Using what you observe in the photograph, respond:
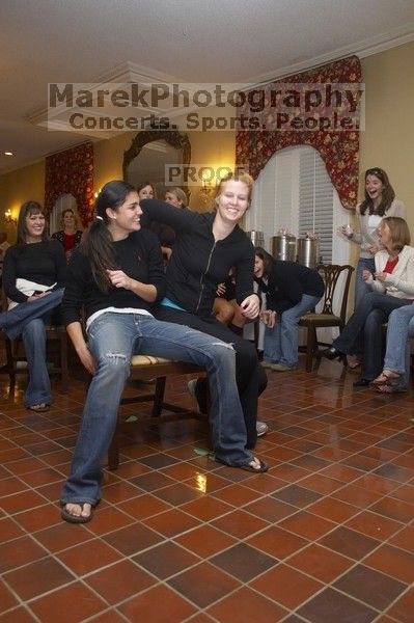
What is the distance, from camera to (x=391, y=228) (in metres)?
3.71

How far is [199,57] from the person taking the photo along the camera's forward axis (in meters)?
5.00

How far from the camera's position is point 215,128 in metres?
6.22

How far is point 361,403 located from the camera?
10.3 ft

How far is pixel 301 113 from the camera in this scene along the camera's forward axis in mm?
5109

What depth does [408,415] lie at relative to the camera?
2895 millimetres

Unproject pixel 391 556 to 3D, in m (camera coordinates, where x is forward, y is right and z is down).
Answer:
(1.46, 0.54, 0.72)

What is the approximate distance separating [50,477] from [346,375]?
265 centimetres

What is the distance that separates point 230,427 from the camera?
2.04m

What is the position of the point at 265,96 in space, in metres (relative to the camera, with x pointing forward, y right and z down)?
(5.48, 0.64, -2.37)

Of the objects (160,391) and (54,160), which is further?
(54,160)

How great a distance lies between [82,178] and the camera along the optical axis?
8.43m

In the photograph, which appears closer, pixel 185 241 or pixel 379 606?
pixel 379 606

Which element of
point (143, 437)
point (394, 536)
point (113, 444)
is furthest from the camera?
point (143, 437)

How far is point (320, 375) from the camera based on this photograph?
396cm

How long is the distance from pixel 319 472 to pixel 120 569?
98 cm

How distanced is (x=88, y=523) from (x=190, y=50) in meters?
4.57

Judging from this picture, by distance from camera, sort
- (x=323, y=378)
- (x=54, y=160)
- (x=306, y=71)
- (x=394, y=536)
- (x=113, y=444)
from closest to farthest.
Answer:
(x=394, y=536) < (x=113, y=444) < (x=323, y=378) < (x=306, y=71) < (x=54, y=160)

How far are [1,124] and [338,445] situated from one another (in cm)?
741

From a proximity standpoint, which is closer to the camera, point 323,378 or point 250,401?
point 250,401

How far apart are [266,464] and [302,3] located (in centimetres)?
357

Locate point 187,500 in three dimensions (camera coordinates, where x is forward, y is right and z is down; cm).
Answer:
(178, -7, 68)

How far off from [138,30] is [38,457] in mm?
3894
